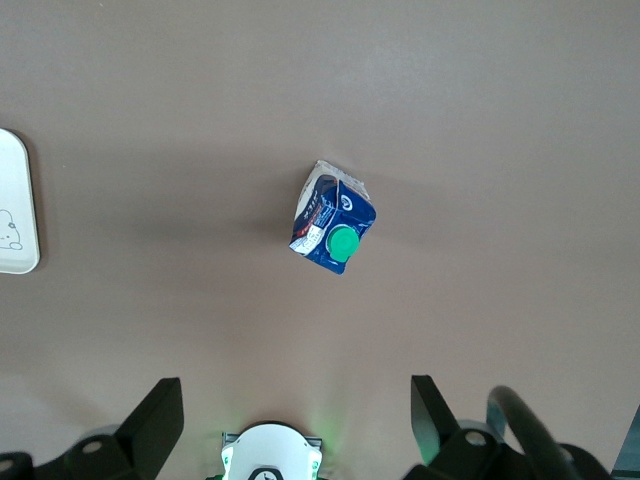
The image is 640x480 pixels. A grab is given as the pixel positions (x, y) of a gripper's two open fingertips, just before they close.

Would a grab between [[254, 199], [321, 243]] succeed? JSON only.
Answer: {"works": false, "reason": "finger_hits_object"}

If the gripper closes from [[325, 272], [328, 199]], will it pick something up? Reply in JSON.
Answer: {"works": false, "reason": "finger_hits_object"}

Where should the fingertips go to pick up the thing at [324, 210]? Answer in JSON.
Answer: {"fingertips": [[291, 219], [360, 253]]}

